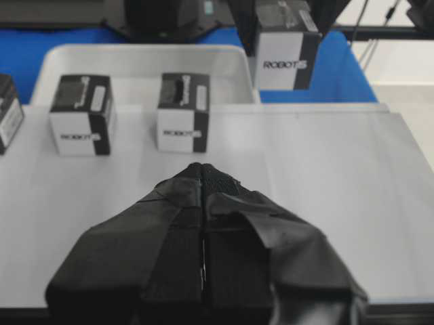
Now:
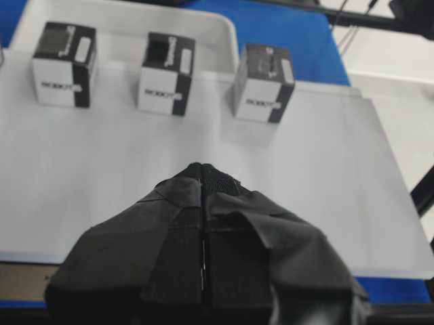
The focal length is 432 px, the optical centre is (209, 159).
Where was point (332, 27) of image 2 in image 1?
[351, 43]
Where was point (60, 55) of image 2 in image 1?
[76, 106]
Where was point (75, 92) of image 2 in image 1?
[94, 141]
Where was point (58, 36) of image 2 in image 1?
[73, 88]
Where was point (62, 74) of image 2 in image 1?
[80, 124]
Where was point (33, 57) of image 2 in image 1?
[50, 111]
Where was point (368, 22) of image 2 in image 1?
[387, 33]
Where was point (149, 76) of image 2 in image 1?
[166, 117]
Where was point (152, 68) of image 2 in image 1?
[168, 109]
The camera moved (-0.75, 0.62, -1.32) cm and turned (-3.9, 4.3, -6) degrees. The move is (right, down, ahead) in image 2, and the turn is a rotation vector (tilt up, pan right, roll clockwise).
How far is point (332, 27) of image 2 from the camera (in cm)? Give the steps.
Same point in image 1: (351, 43)
Lens distortion: small
With the camera's turn undone = (351, 43) rotated by (3.9, -4.3, 6) degrees = (331, 28)
Parallax in x = 331 - 332 = -1 px, too small to triangulate
Estimated depth ≈ 74.6 cm
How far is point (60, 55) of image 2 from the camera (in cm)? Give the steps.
Same point in image 1: (76, 106)
Lens distortion: small
With the camera's turn undone = (76, 106) rotated by (3.9, -4.3, 6) degrees = (46, 58)
Parallax in x = 46 - 60 = -14 px
Pixels from centre = 46 - 209 = -163 px
Depth = (focal length · move right - pixels from centre · move ahead) / parallax = (432 · (-0.75) - (-163) · (-1.32)) / (-14) = (-324 - 215.16) / (-14) = -539.16 / (-14) = 38.5 cm
